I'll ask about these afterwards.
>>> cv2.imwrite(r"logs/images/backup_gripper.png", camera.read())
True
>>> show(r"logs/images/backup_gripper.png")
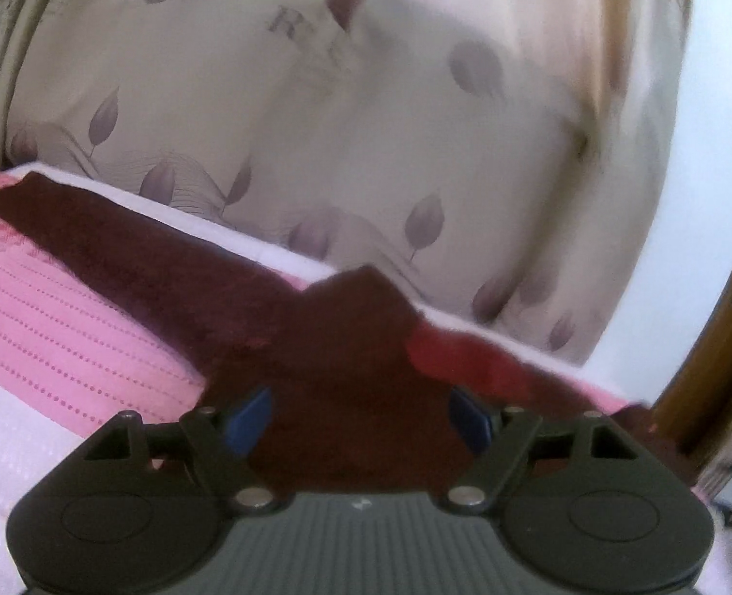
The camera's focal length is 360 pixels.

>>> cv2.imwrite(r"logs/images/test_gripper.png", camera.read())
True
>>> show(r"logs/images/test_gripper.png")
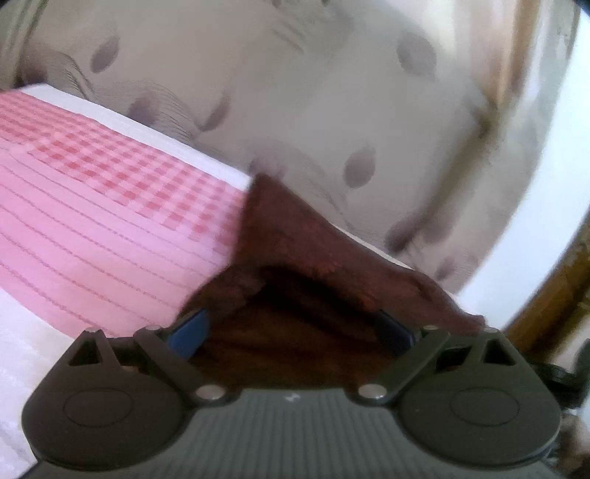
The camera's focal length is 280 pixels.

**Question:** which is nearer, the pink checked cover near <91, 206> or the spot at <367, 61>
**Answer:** pink checked cover near <91, 206>

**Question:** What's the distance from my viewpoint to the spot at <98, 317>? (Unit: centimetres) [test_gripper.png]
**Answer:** 11.7

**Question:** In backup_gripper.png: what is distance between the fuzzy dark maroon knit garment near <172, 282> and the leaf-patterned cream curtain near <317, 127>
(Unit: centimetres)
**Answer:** 28.5

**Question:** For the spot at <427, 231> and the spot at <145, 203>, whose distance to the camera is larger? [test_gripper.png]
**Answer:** spot at <427, 231>

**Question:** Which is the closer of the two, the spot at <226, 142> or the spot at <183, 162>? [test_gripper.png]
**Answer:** spot at <183, 162>

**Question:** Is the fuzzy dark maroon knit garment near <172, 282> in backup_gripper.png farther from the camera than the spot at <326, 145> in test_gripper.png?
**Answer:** No

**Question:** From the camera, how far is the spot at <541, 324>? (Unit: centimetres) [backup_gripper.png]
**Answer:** 52.1

